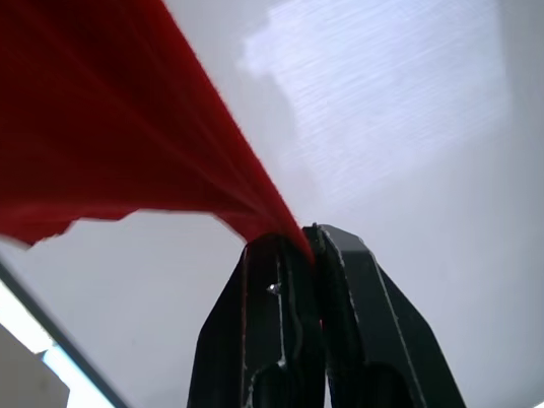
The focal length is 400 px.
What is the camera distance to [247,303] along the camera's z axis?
2.83 inches

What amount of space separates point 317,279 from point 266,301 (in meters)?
0.012

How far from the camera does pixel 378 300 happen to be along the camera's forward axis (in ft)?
0.213

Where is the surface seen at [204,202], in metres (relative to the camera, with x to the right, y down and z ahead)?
(-0.015, 0.000, 0.086)

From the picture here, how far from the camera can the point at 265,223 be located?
0.247 feet

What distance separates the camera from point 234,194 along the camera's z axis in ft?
0.257

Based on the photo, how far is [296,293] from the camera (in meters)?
0.072

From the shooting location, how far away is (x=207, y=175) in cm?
8.0

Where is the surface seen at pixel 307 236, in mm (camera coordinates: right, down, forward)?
(7, 6, 76)

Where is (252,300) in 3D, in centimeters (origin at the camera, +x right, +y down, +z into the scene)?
(-0.4, 1.7, 7.2)

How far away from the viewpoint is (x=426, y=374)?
0.203 ft

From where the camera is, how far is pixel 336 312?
7.3 centimetres

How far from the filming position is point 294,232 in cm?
7.3
